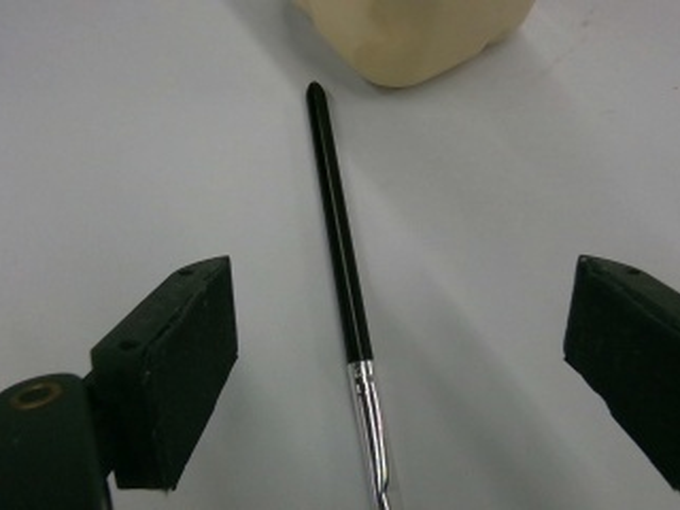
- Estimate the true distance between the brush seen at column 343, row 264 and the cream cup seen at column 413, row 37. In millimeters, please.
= 75
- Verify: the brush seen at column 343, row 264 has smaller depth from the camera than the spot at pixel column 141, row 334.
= no
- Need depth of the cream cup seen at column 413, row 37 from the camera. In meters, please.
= 0.144
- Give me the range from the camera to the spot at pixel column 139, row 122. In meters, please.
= 0.164
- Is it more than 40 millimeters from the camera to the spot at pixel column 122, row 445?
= yes
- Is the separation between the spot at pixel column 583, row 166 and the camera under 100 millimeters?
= no
